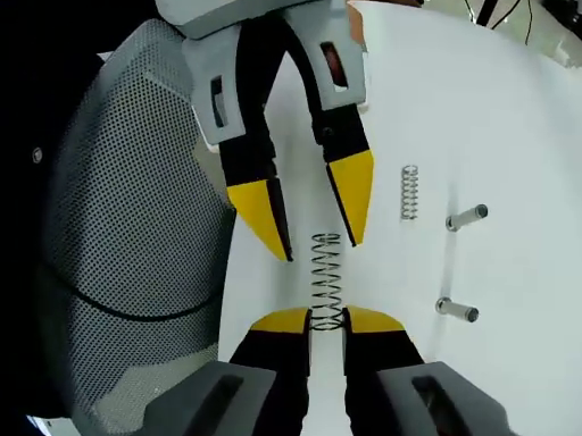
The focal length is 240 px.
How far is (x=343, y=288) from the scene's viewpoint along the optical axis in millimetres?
207

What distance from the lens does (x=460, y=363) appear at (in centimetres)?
16.3

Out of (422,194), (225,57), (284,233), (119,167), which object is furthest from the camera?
(422,194)

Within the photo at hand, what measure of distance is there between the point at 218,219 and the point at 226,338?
127mm

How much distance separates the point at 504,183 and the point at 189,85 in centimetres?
35.7

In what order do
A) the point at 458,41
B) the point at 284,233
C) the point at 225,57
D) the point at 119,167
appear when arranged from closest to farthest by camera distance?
the point at 225,57
the point at 284,233
the point at 119,167
the point at 458,41

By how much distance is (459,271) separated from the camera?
18.5 centimetres

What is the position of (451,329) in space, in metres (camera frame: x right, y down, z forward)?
(0.150, 0.111, 0.175)

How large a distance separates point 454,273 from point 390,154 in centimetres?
13.6

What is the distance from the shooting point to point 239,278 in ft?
0.757

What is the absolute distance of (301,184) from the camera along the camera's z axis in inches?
9.34

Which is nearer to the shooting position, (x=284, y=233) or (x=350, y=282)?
(x=284, y=233)

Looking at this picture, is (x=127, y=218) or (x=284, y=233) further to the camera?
(x=127, y=218)

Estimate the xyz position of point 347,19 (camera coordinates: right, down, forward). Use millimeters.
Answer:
(23, -90, 80)

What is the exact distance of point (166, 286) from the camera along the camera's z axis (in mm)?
197

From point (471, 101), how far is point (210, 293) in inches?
15.35

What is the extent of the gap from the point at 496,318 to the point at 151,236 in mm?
341

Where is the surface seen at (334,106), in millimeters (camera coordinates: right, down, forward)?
(18, -49, 96)

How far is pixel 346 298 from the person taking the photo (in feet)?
0.673

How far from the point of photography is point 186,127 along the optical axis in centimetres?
20.7

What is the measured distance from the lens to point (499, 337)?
0.157 metres

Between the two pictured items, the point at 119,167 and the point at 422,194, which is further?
the point at 422,194

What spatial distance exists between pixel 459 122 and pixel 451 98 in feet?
0.124
